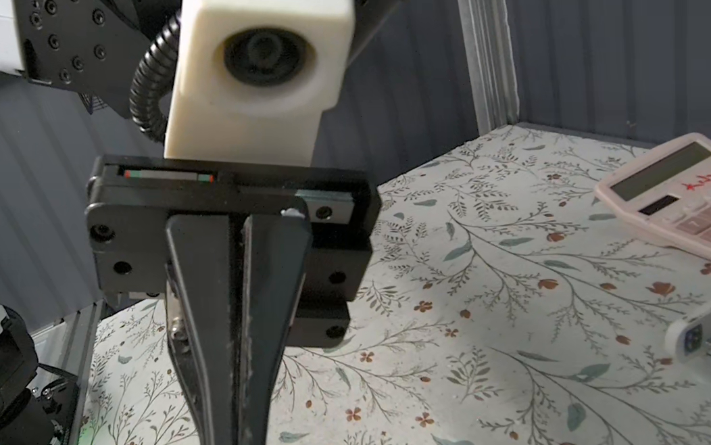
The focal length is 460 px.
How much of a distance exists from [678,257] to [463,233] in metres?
0.180

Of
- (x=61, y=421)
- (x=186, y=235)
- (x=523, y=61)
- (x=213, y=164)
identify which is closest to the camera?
(x=186, y=235)

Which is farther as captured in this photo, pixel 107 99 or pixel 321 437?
pixel 321 437

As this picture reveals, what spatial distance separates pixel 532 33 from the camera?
76.9 centimetres

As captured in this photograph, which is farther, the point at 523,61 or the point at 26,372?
the point at 523,61

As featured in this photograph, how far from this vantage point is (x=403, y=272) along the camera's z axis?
532mm

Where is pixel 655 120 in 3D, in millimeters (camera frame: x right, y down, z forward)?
(342, -113, 667)

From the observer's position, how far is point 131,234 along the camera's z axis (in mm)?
133

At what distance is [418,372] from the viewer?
40.4 centimetres

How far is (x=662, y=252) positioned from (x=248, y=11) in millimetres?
476

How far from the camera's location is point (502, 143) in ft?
2.486

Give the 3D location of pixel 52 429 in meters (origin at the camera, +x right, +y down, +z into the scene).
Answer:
(-0.308, 0.201, 0.399)

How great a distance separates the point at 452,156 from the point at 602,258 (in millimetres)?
327

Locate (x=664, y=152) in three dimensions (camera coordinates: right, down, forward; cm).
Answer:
(27.6, -6.0, 52.2)

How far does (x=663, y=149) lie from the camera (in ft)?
1.717

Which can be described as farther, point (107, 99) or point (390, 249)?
point (390, 249)

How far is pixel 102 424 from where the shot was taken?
1.388 ft

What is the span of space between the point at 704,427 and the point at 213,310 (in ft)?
1.068

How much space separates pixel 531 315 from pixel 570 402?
90 mm

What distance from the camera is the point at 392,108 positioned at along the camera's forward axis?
80.2 cm

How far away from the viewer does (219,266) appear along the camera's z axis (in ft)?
0.414

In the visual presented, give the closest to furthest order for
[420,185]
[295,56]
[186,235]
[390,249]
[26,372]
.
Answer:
[295,56] → [186,235] → [26,372] → [390,249] → [420,185]
